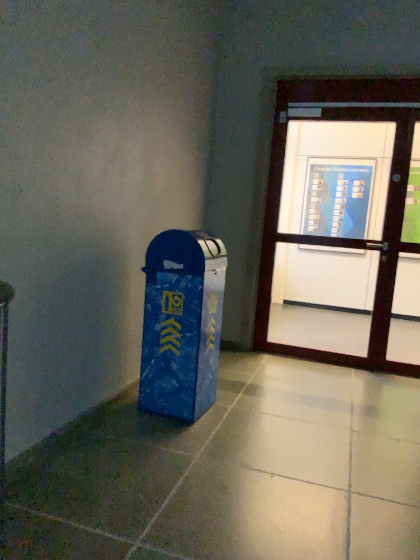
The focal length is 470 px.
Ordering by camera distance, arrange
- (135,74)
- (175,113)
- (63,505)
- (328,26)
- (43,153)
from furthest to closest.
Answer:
1. (328,26)
2. (175,113)
3. (135,74)
4. (43,153)
5. (63,505)

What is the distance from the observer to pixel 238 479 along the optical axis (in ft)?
6.91

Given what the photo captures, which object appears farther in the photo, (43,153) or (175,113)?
(175,113)

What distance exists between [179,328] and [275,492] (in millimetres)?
995

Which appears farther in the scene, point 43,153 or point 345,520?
point 43,153

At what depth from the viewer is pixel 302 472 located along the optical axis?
2.20m

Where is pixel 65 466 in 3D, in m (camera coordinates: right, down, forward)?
(-0.64, 0.86, 2.09)

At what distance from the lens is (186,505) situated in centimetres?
188

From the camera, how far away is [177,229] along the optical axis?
349 centimetres

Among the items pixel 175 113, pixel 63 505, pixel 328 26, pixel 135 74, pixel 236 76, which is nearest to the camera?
pixel 63 505

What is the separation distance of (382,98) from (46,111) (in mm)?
2811

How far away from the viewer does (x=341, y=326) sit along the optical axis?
4172 millimetres

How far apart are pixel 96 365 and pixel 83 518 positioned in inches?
38.9

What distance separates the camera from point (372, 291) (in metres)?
3.96

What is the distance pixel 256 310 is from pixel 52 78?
2.72 metres

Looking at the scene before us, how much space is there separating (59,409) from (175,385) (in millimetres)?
653

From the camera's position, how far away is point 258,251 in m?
4.14

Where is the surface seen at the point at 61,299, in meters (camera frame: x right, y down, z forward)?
(-0.72, 0.12, 2.26)

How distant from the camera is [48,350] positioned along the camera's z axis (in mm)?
2193

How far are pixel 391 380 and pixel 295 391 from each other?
0.87 metres

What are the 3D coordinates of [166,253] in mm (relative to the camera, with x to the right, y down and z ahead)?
(-241, -113, 2629)

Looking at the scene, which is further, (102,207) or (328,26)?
(328,26)

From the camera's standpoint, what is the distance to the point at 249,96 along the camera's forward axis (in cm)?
406
